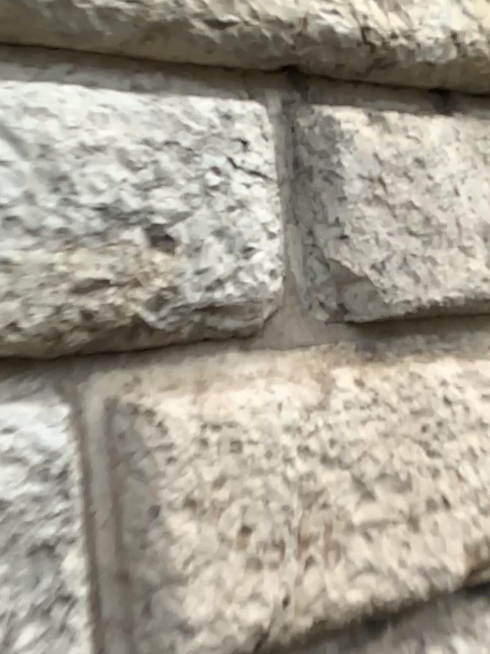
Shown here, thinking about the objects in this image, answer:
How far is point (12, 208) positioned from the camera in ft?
3.81

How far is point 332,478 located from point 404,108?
2.28ft

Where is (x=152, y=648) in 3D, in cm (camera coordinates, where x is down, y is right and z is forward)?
(41, -12, 123)

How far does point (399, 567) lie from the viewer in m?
1.41

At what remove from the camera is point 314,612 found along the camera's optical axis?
135cm

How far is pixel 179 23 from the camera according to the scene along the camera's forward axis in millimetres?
1359

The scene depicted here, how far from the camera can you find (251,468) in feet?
4.26

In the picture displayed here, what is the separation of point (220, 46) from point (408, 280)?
1.56ft

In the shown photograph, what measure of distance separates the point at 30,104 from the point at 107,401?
1.28 ft

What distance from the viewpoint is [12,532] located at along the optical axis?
1098 millimetres

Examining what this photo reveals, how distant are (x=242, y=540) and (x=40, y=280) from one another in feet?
1.46

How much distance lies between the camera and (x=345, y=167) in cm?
148

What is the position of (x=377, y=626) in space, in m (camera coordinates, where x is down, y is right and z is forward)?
(0.47, 0.21, 1.48)

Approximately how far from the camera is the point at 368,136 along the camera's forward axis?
4.94 feet

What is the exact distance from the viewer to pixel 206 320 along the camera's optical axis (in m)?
1.35

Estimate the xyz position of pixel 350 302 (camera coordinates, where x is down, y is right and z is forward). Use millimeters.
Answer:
(-39, 168, 1513)
